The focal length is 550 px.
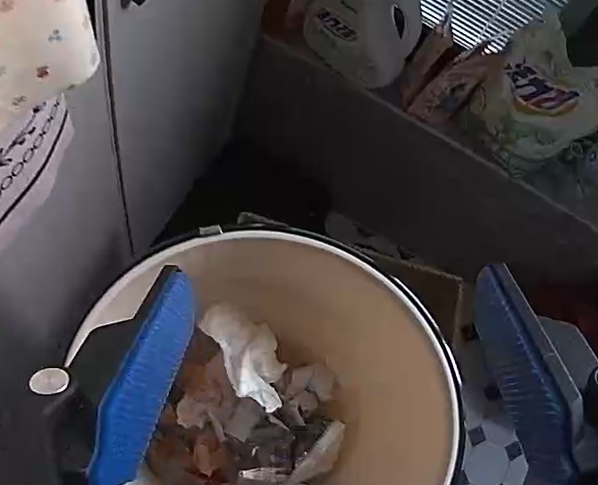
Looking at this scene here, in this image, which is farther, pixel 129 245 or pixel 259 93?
pixel 259 93

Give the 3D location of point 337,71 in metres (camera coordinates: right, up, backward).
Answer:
(0.057, 0.254, -0.789)

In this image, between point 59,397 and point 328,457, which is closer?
point 59,397

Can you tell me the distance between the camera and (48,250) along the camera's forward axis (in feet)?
1.65

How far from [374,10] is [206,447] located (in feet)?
1.85

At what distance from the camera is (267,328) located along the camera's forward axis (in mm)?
497

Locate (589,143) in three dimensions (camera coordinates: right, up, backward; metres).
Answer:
(0.438, 0.135, -0.739)

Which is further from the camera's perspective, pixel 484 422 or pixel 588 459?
pixel 484 422

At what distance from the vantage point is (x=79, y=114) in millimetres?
407

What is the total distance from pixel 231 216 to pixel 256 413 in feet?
1.89

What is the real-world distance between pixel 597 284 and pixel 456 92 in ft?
1.58

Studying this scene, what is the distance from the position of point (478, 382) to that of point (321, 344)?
70.6 cm

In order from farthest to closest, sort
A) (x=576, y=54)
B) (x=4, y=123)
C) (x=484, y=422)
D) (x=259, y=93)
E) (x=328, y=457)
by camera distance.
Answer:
(x=484, y=422)
(x=259, y=93)
(x=576, y=54)
(x=328, y=457)
(x=4, y=123)

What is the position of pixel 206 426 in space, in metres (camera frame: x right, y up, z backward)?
(-0.083, -0.169, -0.476)

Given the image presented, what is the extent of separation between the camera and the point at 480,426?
1.03m

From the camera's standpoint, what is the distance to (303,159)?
1.01 m

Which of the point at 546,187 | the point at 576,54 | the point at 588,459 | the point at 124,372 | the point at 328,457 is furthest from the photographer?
the point at 546,187

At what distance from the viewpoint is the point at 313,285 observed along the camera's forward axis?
0.39 m

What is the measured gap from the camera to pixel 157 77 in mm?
516

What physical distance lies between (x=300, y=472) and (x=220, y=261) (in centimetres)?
22.3

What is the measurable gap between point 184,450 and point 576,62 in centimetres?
71.4

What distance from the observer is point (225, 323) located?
478 millimetres

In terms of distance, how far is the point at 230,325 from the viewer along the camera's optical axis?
1.575 ft
